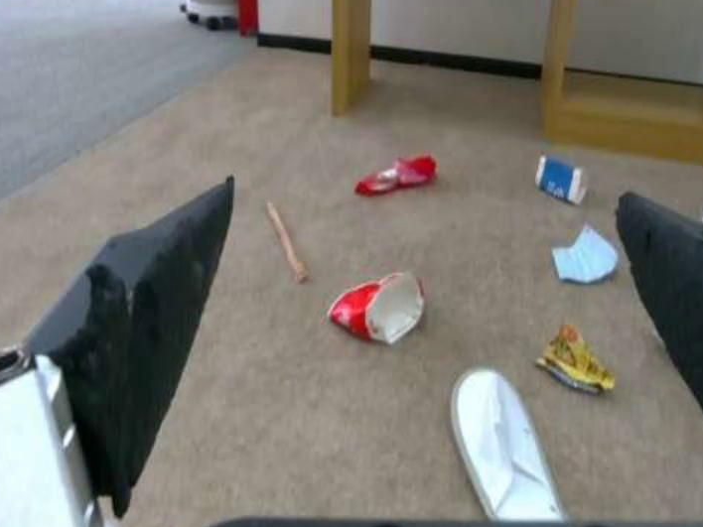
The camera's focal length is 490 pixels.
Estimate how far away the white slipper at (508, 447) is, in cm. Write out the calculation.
Physical size ≈ 10.1 cm
Edge pixels: (465, 464), (536, 437)
Size in pixels = √((536 - 465)² + (464 - 437)²) = 76 px
Distance = focal length × physical size / size in pixels = 490 × 10.1 / 76 = 65.1 cm
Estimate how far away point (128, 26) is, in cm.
242.6
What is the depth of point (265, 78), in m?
1.844
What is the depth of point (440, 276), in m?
0.933
